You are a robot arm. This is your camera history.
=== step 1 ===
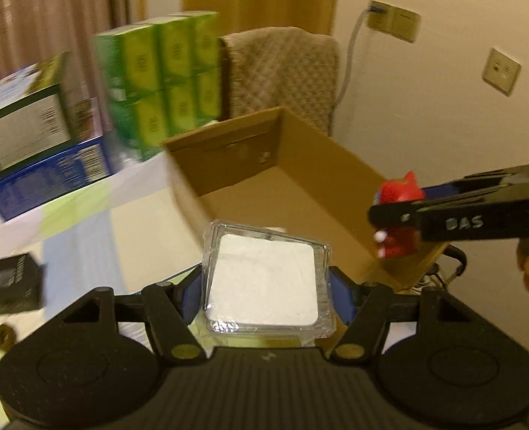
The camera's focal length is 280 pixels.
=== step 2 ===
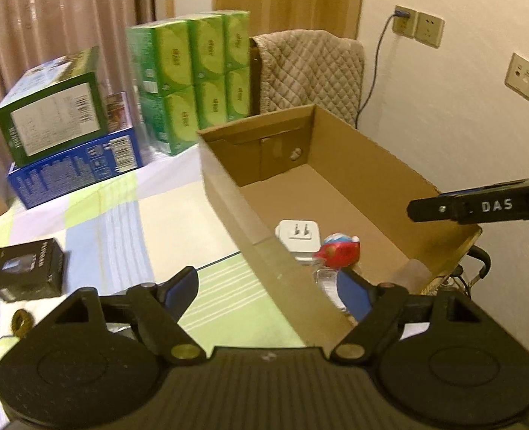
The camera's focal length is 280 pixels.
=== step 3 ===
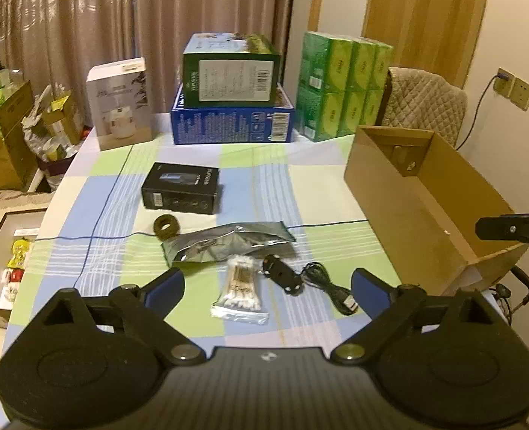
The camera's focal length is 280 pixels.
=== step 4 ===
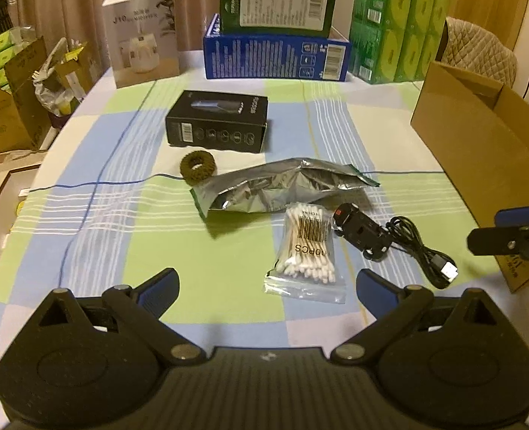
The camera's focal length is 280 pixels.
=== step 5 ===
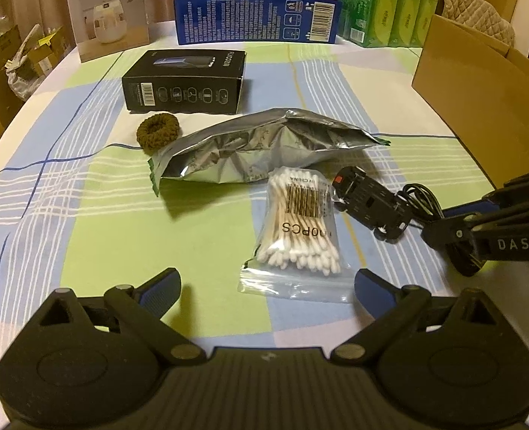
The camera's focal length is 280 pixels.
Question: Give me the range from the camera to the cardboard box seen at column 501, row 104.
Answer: 20.3cm

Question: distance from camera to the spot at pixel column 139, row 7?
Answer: 33.9cm

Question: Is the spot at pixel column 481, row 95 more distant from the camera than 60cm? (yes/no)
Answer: No

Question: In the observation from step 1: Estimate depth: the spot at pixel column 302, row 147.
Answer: 44.8cm

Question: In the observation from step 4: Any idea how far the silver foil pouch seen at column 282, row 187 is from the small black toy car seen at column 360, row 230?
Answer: 8.8cm

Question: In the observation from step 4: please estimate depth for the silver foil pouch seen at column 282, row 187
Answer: 27.3cm

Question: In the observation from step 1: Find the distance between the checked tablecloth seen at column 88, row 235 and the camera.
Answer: 39.7cm

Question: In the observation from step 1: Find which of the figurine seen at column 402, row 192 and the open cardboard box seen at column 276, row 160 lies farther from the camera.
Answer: The open cardboard box

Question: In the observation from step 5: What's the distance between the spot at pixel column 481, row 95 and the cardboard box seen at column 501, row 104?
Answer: 3.2cm

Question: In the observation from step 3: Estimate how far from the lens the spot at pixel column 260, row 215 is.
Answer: 48.3cm

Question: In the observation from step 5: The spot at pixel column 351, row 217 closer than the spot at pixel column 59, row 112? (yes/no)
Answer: Yes

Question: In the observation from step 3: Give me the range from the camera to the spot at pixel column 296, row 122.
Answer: 69.6cm

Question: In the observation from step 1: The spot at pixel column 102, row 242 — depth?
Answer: 39.3cm

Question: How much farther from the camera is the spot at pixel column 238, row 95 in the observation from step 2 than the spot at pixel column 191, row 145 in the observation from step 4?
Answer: 25.5cm

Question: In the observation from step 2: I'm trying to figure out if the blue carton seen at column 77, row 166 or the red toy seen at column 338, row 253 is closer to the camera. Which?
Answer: The red toy

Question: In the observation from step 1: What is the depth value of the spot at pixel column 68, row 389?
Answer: 4.0cm

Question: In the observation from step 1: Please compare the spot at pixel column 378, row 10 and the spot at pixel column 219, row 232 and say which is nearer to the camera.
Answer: The spot at pixel column 219, row 232

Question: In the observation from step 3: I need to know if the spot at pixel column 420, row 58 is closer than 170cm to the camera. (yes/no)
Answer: Yes

